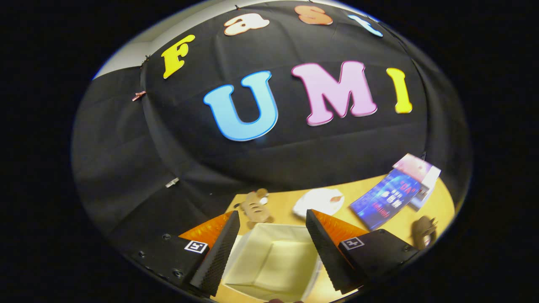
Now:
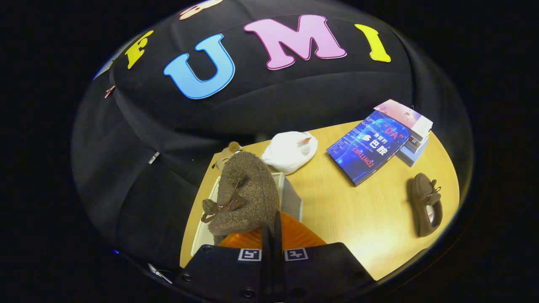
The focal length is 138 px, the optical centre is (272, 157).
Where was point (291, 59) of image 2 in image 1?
[330, 115]
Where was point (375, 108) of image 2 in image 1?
[394, 166]
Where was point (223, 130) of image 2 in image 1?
[250, 174]
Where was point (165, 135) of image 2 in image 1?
[188, 164]
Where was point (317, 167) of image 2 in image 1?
[340, 219]
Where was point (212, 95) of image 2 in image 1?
[250, 140]
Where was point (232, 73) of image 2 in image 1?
[274, 122]
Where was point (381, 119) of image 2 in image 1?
[399, 176]
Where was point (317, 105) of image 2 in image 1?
[344, 161]
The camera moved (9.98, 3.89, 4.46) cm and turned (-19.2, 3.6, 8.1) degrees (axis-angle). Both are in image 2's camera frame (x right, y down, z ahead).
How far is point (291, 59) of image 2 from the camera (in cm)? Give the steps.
Match in image 1: (330, 115)
Lens distortion: too large to triangulate
Depth ≈ 40.9 cm
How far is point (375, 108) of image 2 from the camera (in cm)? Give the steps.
Match in image 1: (394, 166)
Lens distortion: too large to triangulate
Depth ≈ 41.3 cm
